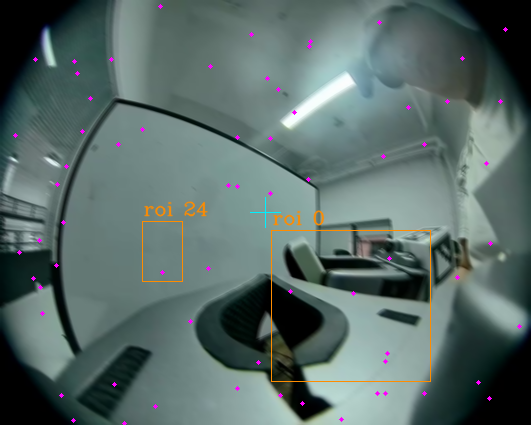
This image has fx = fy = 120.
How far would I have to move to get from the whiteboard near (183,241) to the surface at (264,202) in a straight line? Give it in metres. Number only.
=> 0.35
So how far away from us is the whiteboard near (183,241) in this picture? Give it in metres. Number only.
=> 0.33
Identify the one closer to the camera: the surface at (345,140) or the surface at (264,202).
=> surface at (264,202)
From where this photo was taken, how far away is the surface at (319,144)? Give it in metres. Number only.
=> 2.56
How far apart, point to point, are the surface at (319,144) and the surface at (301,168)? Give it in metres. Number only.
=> 0.71
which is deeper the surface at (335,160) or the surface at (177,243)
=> surface at (335,160)
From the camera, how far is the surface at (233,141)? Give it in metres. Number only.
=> 0.49
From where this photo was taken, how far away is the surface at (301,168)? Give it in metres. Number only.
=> 2.99
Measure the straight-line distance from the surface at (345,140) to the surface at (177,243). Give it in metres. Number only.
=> 3.24
